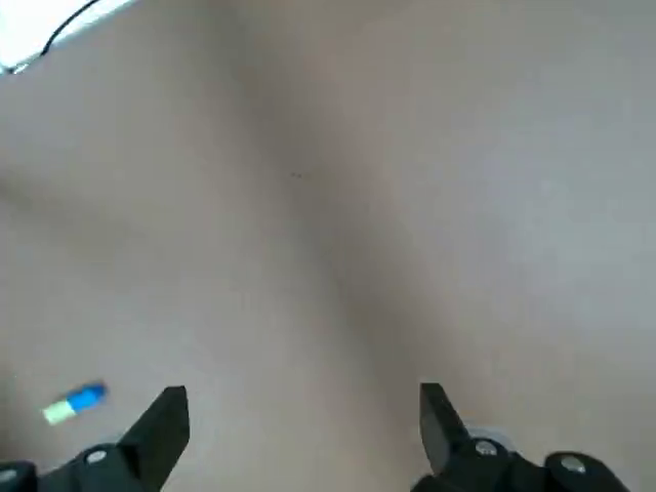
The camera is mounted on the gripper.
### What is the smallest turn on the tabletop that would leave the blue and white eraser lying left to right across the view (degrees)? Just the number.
27

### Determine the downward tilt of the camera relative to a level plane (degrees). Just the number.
82

